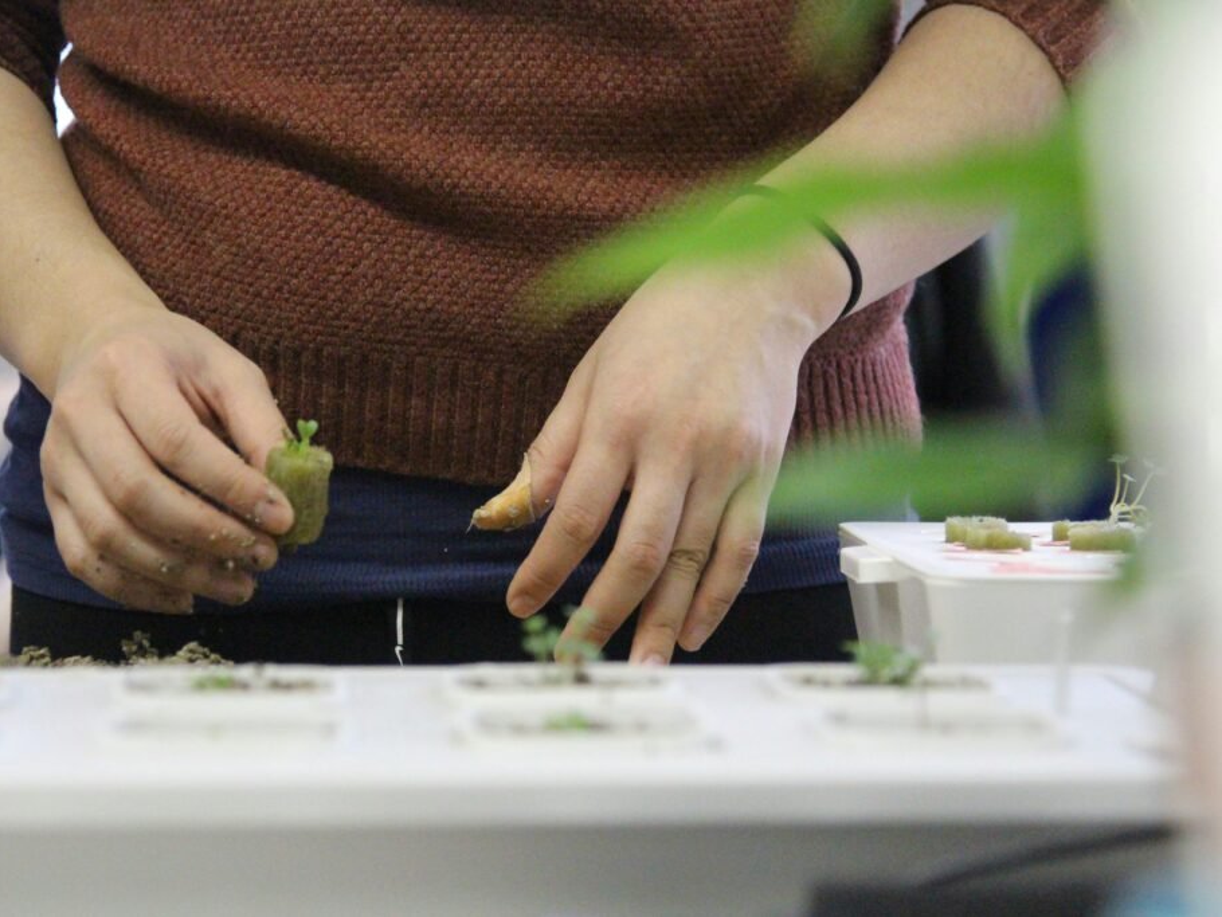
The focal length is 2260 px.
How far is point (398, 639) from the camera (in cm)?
105.1
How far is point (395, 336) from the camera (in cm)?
103.5
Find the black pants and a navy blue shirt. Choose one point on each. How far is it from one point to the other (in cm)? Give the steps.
Black pants: pixel (422, 634), depth ~ 105.1 cm
Navy blue shirt: pixel (367, 537), depth ~ 105.1 cm
Difference across the image ~ 5.2 cm
Depth difference = 105.1 - 105.1 = 0.0 cm
Total distance = sqrt(difference across the image**2 + depth difference**2) = sqrt(5.2**2 + 0.0**2) = 5.2 cm
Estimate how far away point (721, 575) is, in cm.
93.0
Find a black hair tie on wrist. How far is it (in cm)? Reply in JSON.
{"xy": [829, 236], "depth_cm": 91.9}
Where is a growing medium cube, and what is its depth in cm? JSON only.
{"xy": [302, 482], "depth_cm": 91.5}
